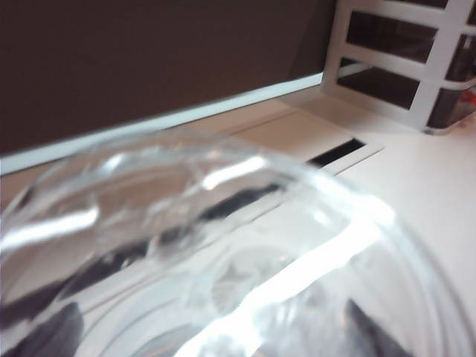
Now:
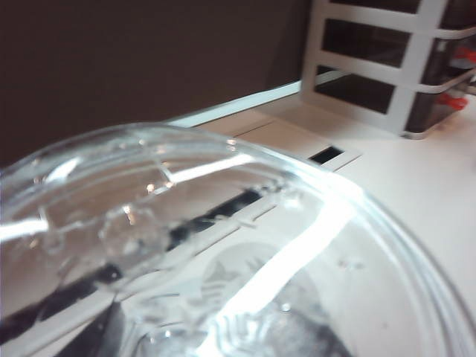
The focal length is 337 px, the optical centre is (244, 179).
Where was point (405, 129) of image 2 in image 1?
[428, 124]
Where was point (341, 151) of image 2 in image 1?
[362, 144]
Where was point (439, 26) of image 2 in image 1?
[467, 22]
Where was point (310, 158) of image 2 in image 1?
[332, 150]
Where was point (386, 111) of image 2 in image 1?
[409, 106]
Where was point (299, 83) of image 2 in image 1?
[322, 75]
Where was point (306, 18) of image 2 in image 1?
[332, 10]
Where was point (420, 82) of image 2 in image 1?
[445, 78]
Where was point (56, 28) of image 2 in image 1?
[97, 16]
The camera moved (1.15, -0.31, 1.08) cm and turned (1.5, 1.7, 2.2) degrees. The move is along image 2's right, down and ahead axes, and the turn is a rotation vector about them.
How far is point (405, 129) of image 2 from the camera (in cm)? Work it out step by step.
Match in image 1: (428, 124)
Lens distortion: small
With the camera's turn undone = (428, 124) rotated by (-1.5, -1.7, -2.2) degrees = (412, 127)
Shift in x = 412 - 405 = 7 px, too small to triangulate
Depth ≈ 35.3 cm
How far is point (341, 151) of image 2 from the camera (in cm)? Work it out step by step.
Match in image 1: (362, 144)
Lens distortion: small
With the camera's turn undone = (362, 144) rotated by (-1.5, -1.7, -2.2) degrees = (349, 149)
Shift in x = 349 - 341 = 8 px, too small to triangulate
Depth ≈ 32.9 cm
